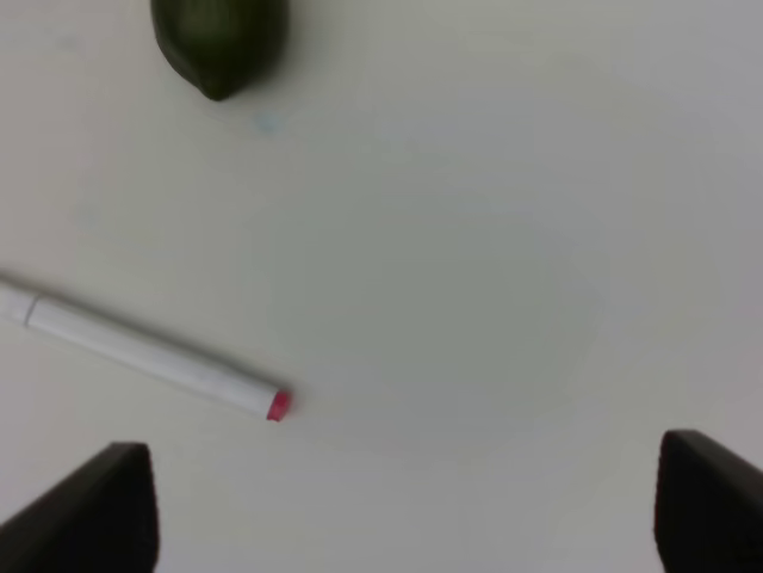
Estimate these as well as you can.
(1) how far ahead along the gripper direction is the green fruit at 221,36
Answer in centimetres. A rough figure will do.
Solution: About 19 centimetres
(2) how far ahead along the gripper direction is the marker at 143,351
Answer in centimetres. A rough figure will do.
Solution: About 17 centimetres
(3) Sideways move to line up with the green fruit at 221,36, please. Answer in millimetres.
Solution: Left by 63 millimetres
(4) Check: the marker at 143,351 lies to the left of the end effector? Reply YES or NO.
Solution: YES
